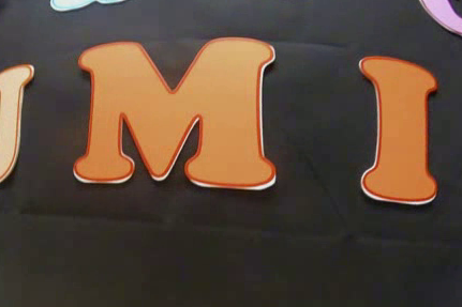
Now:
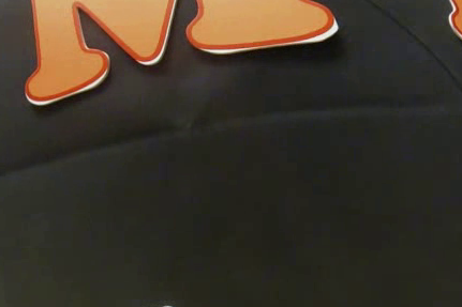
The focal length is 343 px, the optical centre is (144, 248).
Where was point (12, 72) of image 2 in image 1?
[64, 145]
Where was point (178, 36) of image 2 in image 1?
[180, 166]
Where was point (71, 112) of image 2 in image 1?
[101, 192]
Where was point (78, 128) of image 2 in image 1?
[102, 204]
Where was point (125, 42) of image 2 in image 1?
[147, 159]
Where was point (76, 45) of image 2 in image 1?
[115, 148]
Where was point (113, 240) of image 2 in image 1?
[106, 274]
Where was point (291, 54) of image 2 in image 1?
[240, 192]
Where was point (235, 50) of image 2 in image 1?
[209, 185]
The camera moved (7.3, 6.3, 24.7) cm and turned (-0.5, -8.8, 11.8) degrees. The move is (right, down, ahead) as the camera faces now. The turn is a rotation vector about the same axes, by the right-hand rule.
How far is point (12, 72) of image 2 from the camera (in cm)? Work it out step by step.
In image 1: (64, 145)
Lens distortion: too large to triangulate
Estimated depth ≈ 35.9 cm
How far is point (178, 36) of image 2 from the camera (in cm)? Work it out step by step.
In image 1: (180, 166)
Lens distortion: too large to triangulate
Estimated depth ≈ 27.8 cm
